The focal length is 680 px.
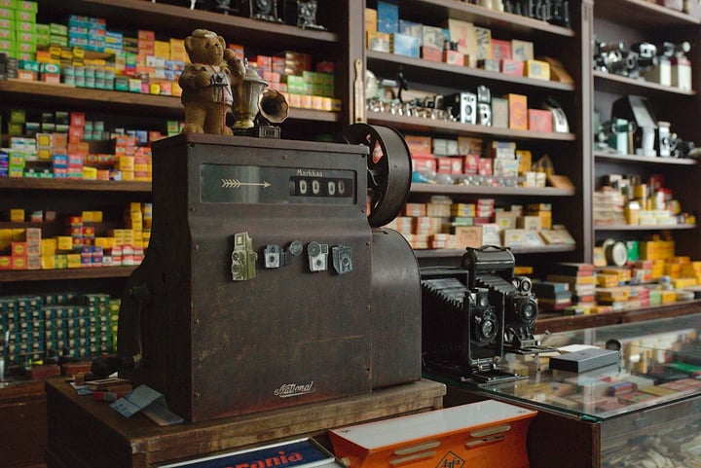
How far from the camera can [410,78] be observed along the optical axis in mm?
4305

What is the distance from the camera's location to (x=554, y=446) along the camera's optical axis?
60.7 inches

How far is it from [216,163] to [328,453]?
56 centimetres

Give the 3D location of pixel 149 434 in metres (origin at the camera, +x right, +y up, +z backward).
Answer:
(-0.34, -0.34, -1.15)

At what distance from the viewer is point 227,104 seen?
1.38m

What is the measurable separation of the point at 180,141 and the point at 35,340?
72.1 inches

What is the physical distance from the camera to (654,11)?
5242 millimetres

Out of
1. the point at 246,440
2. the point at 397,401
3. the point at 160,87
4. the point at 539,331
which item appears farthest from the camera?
the point at 539,331

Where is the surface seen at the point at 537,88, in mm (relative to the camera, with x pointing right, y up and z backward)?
(1286, 1002, -4691)

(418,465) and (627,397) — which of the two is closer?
(418,465)

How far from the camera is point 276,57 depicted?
3475mm

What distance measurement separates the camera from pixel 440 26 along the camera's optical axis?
428 centimetres

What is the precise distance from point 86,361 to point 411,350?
175cm

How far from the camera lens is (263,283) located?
1.28 metres

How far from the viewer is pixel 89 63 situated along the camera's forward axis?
114 inches

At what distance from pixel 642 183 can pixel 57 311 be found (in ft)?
15.4

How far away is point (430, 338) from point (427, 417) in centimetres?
52

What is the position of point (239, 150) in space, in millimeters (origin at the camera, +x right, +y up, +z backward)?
(-207, 156, -1271)

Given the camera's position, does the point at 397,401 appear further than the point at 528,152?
No

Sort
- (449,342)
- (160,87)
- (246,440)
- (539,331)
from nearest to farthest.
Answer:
(246,440), (449,342), (160,87), (539,331)

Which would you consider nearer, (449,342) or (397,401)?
(397,401)

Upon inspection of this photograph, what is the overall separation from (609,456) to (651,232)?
470 cm

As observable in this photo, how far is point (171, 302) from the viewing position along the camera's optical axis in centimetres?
125
